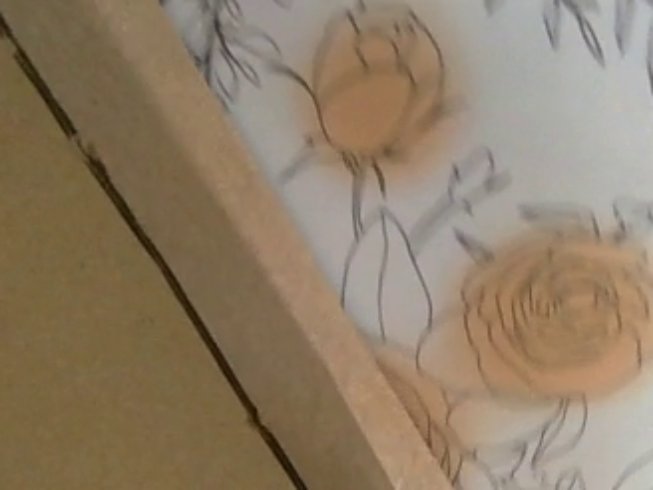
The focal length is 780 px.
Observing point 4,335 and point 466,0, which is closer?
point 466,0

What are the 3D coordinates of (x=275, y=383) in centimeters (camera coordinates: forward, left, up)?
(10.5, 0.7, -1.9)

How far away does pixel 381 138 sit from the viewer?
9.8 centimetres

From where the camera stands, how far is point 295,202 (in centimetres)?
10.5

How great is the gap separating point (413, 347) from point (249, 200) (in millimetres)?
32

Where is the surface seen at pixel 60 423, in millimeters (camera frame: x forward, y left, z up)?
(122, 41, -27)

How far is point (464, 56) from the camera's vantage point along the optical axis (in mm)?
91

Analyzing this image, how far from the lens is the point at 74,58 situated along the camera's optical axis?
0.312ft

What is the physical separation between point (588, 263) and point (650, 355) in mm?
16

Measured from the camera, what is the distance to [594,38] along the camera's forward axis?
0.087m

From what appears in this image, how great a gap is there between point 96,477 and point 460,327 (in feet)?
0.207

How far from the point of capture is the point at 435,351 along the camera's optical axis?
0.361 feet

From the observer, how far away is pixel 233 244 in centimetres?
10.0

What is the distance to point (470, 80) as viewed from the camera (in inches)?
3.64

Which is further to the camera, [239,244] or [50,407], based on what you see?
[50,407]

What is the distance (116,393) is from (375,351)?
1.52 inches

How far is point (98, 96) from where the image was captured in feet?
0.316

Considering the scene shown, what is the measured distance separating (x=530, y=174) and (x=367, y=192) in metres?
0.021

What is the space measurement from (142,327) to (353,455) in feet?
0.112

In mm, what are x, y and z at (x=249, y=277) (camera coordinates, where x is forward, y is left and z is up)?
(101, 10, -4)
